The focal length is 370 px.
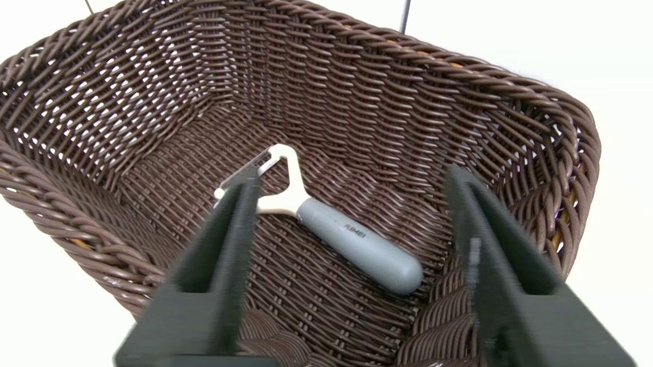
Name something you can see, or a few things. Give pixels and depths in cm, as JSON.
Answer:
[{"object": "peeler", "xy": [344, 238], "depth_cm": 22.1}]

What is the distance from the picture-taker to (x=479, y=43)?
433 millimetres

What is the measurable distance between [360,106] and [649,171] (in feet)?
0.812

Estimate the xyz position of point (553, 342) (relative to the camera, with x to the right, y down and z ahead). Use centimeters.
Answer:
(4.2, 3.0, 6.9)

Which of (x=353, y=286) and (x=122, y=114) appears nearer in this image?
(x=353, y=286)

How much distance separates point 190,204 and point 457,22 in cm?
37.1

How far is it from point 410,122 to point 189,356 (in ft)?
0.689

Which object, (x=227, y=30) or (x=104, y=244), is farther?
(x=227, y=30)

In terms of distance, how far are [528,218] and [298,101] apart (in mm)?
186

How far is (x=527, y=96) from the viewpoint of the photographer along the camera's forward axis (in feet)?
0.637

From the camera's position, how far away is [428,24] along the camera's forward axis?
45.4 centimetres

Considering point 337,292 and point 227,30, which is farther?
point 227,30

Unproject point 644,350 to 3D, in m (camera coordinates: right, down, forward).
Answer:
(0.188, 0.099, 0.219)

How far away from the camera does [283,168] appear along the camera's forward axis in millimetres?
285

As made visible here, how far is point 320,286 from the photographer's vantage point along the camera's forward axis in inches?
8.83

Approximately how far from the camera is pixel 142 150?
284 mm

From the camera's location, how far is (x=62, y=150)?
9.15 inches

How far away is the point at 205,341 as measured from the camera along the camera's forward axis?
0.067 meters
